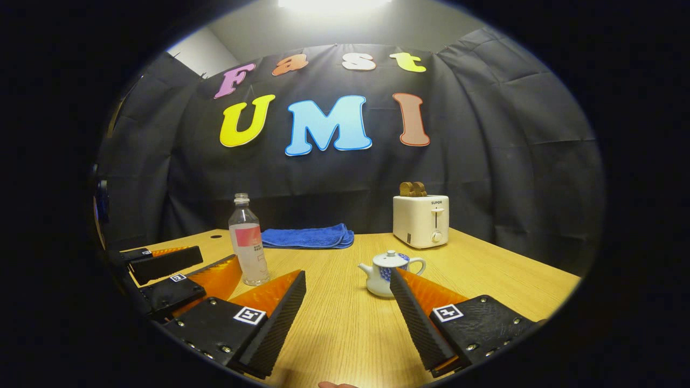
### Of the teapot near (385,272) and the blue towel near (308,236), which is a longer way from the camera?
the blue towel

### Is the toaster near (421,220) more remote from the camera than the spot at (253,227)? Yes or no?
yes

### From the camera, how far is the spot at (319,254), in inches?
about 18.9 inches

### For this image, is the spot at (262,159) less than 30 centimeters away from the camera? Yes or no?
no

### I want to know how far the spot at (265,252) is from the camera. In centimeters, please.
about 47.5 centimeters

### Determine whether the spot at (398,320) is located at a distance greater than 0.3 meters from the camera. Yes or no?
no

